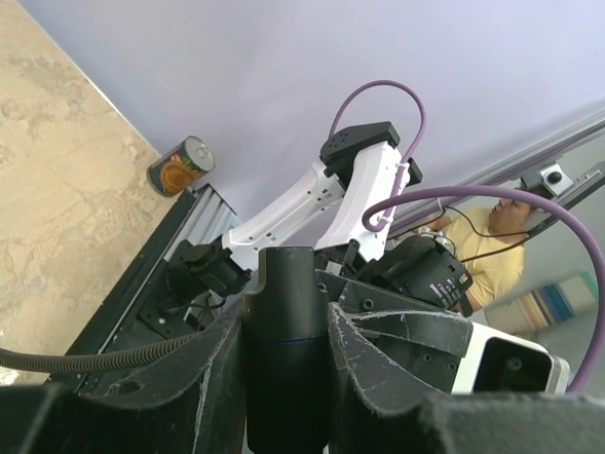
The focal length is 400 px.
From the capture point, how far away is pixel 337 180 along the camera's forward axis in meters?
0.574

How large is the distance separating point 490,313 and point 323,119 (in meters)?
2.500

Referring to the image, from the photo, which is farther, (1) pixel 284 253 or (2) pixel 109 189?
(2) pixel 109 189

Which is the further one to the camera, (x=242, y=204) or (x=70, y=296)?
(x=242, y=204)

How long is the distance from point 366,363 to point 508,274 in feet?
5.597

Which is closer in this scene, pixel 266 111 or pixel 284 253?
pixel 284 253

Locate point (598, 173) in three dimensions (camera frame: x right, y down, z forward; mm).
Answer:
(510, -93, 675)

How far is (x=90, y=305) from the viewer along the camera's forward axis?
21.72 inches

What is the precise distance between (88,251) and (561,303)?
282.0 centimetres

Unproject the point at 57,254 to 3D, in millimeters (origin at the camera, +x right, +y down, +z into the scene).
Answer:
(-334, 37, 545)

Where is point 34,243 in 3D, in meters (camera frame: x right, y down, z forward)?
(-0.351, 0.022, 0.526)

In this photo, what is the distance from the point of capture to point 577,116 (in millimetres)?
723

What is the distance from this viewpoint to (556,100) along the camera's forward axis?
0.713 metres

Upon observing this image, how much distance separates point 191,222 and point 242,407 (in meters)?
0.737

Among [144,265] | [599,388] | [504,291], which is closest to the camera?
[144,265]

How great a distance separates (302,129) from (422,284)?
0.558m

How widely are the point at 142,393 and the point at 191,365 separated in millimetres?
19

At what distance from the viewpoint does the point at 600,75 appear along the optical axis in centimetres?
68.2

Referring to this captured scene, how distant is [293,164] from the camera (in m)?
0.856

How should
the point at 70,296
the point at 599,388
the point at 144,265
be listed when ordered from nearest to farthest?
the point at 70,296 → the point at 144,265 → the point at 599,388

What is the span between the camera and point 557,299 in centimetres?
254.9

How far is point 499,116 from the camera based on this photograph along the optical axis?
2.438ft

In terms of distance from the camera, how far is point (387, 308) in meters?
0.228
